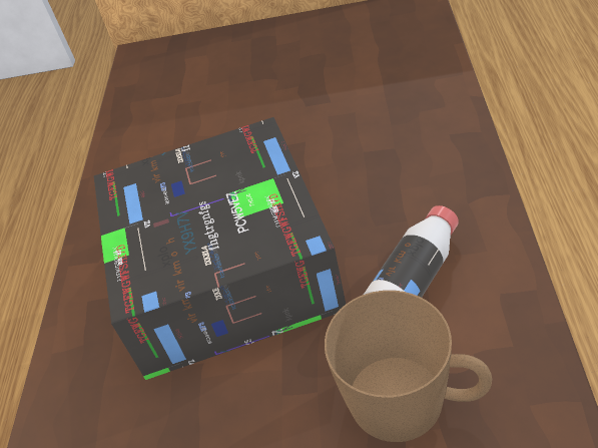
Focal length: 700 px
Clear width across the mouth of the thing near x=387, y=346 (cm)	9
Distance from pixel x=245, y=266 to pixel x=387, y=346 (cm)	14
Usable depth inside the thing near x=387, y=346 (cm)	9
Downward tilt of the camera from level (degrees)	46
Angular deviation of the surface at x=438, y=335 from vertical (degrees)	5
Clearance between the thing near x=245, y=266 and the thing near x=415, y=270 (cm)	2
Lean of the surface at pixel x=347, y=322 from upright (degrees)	4
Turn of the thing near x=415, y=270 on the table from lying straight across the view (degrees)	57
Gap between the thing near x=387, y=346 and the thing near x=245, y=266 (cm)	6
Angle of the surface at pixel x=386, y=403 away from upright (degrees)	3
